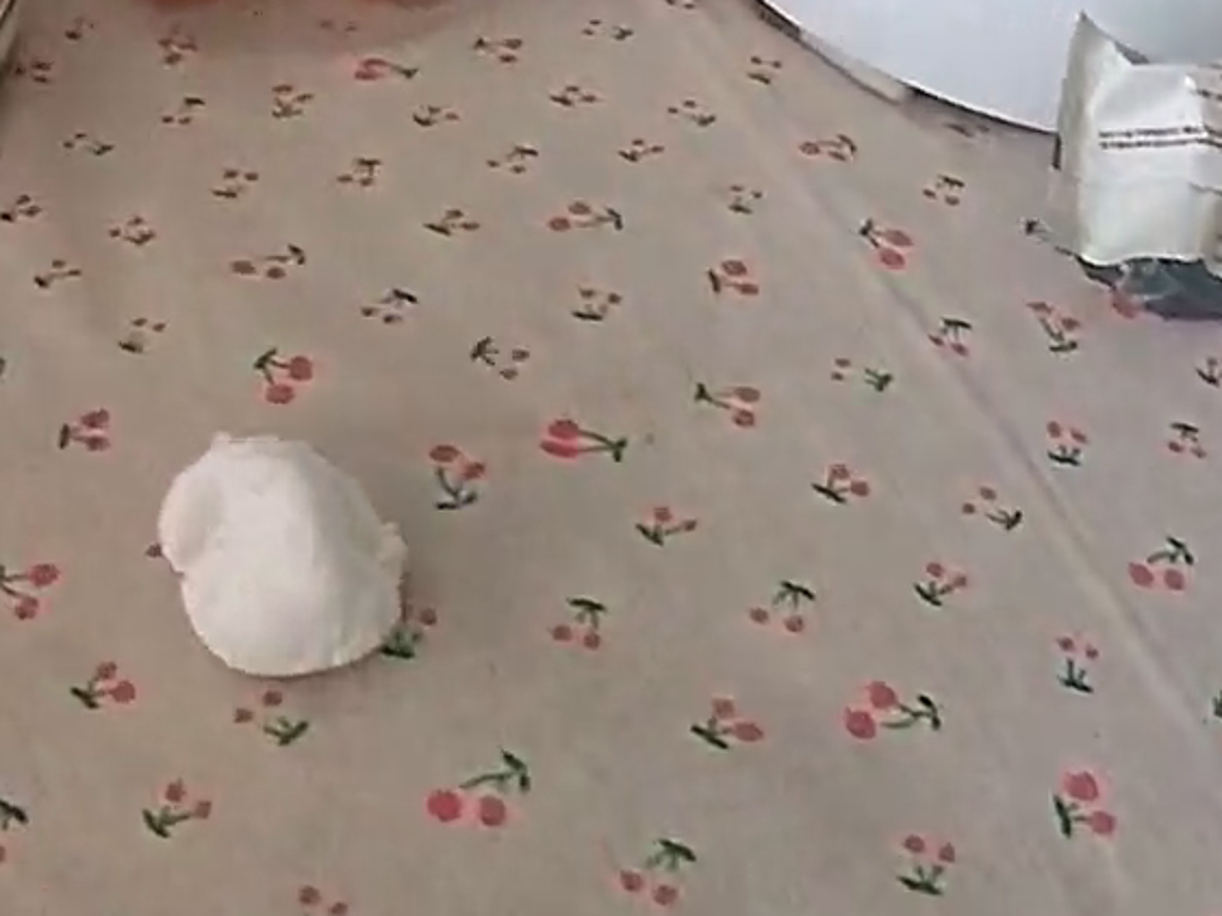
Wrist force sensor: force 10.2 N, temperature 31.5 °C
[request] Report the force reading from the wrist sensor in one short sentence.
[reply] The wrist sensor reads a force of 10.2 N.
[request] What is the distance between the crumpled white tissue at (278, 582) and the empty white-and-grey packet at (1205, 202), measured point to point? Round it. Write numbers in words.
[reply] Twenty-three centimetres
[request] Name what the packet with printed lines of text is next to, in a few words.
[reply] a round white object
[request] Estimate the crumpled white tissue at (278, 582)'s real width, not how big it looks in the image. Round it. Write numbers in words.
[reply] Five centimetres
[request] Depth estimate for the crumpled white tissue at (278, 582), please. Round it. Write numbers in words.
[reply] Twenty-two centimetres
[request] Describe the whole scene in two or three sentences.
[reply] A rounded white lump sits on a beige cloth printed with small red cherries and green leaves. At the upper right, a pale packet with dark printed lines lies beside the curved edge of a large white object. Part of something orange-red is visible along the top edge.
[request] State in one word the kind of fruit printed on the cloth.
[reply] Cherries
